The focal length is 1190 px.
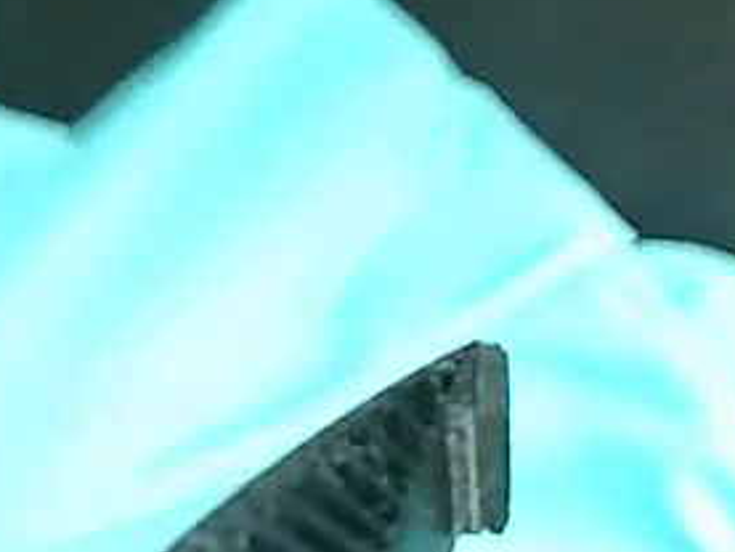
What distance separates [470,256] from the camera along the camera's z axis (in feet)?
0.692

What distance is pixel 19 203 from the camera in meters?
0.228

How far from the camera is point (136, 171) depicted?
0.221 metres

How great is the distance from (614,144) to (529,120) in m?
0.015

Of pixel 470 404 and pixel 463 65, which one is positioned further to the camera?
pixel 463 65

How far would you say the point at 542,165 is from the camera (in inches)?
8.07

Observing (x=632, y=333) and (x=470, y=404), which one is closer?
(x=470, y=404)

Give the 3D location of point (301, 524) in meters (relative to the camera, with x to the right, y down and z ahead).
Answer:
(-0.005, 0.021, 0.105)

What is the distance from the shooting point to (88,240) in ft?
0.739

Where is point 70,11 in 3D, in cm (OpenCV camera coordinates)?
(-5.1, -4.6, 21.8)

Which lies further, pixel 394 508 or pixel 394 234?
pixel 394 234

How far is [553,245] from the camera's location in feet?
0.677

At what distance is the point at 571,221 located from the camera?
205 mm

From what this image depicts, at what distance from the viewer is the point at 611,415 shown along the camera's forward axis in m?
0.208

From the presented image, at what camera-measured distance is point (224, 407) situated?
22.5 centimetres

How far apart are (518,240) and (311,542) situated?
0.371 ft

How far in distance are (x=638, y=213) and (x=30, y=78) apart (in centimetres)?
10.9

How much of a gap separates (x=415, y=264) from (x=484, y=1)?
4.8 centimetres

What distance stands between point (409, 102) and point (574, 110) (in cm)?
2.9

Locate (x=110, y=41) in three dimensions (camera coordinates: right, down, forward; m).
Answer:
(-0.044, -0.041, 0.218)
